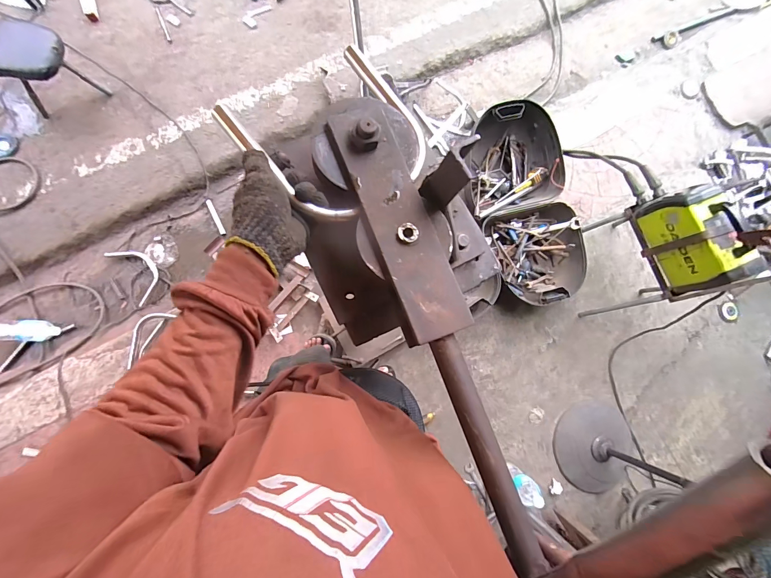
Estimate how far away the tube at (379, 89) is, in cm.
41.3
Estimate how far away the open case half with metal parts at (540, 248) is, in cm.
137.3
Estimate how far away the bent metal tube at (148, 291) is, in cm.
139.2
